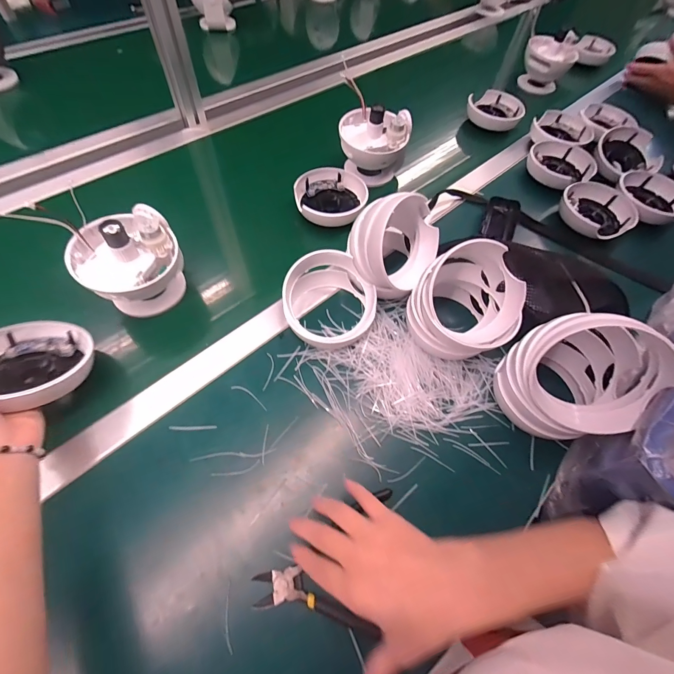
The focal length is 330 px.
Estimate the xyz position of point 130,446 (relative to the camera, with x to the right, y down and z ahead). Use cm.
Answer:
(-21.6, 11.5, 35.1)

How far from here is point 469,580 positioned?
0.747 feet

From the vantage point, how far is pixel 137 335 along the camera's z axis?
489 millimetres

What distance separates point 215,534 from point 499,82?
195.7cm

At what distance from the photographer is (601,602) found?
23.6 centimetres

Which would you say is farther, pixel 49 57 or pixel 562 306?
pixel 49 57

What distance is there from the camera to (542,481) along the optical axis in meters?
0.37

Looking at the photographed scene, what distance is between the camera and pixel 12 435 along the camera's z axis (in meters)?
0.28

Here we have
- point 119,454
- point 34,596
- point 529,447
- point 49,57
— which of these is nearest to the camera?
point 34,596

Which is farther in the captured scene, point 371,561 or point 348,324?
point 348,324

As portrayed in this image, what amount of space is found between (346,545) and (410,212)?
398mm

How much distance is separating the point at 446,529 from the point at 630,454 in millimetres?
177

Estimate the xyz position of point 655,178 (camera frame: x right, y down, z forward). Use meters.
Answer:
(0.587, -0.291, 0.617)

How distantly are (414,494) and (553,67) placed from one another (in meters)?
1.02

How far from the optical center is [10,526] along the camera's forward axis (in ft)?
0.81

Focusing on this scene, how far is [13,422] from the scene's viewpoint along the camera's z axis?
29.8 cm

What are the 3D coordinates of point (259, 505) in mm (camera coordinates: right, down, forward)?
(-78, 169, 335)

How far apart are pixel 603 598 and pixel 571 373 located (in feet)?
0.83

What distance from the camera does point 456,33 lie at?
111.8cm

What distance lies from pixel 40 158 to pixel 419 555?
88.0cm

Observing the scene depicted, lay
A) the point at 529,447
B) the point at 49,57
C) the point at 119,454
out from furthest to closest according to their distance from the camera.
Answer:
the point at 49,57, the point at 529,447, the point at 119,454

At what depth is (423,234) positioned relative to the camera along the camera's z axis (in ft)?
1.52

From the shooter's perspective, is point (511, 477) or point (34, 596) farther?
point (511, 477)
